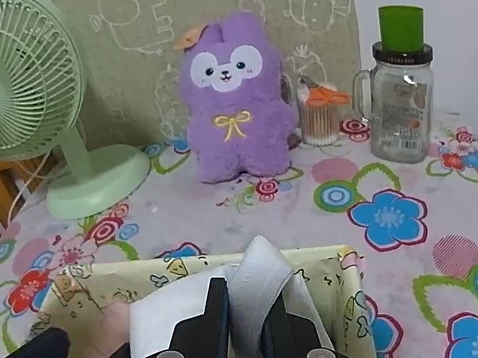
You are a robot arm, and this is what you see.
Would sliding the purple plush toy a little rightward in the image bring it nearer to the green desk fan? no
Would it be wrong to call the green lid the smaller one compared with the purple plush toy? no
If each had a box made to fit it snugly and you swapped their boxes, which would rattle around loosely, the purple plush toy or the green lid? the green lid
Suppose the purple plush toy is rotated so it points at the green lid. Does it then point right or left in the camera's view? right
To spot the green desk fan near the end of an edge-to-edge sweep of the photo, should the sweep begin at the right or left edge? right
